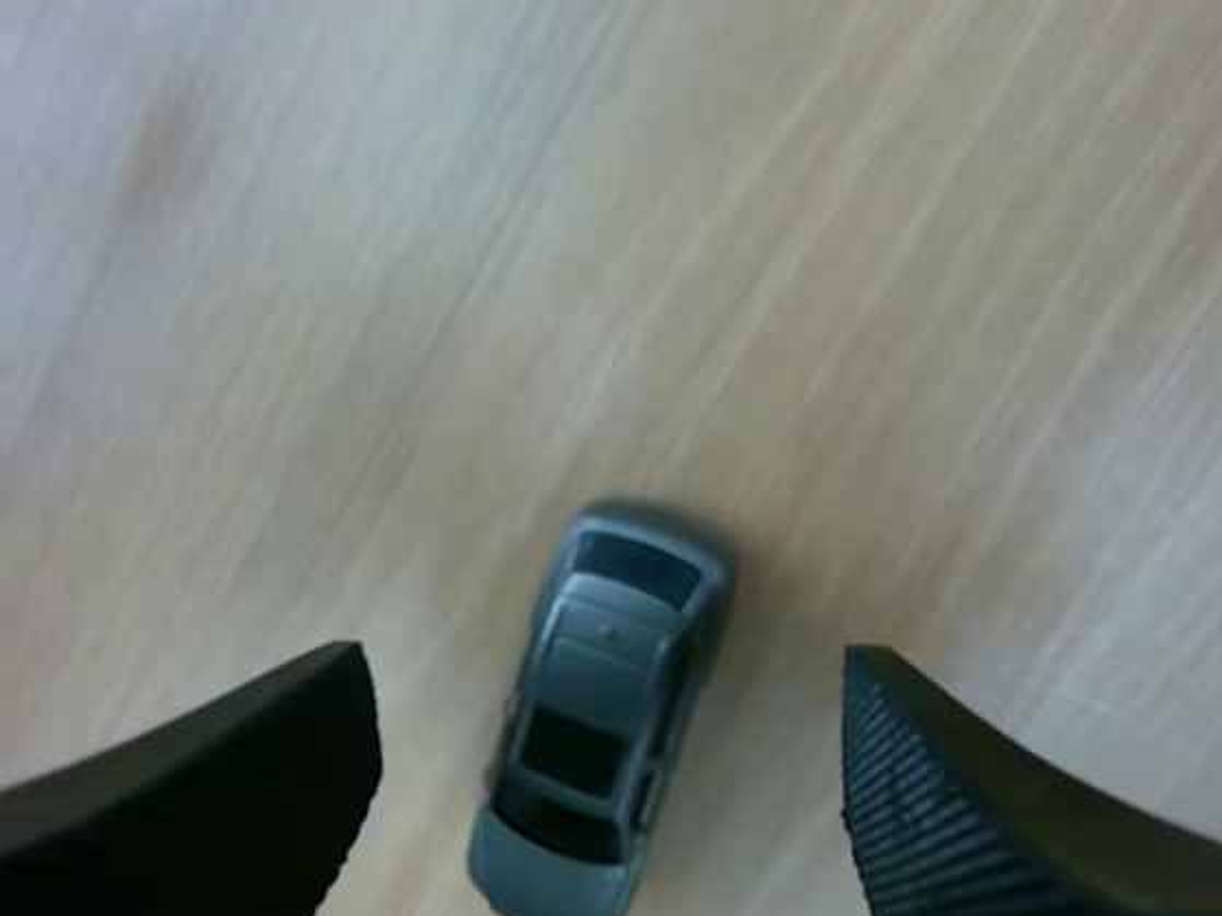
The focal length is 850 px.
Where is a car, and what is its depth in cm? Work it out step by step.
Location: (628, 617)
Edges: (515, 692), (679, 747)
Size in pixels = √((679 - 515)² + (747 - 692)²) = 173 px
True size ≈ 2.5 cm
Depth = focal length × true size / size in pixels = 850 × 2.5 / 173 = 12.3 cm
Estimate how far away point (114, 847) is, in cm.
6.6
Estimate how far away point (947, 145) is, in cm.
11.5
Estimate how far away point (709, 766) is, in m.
0.137
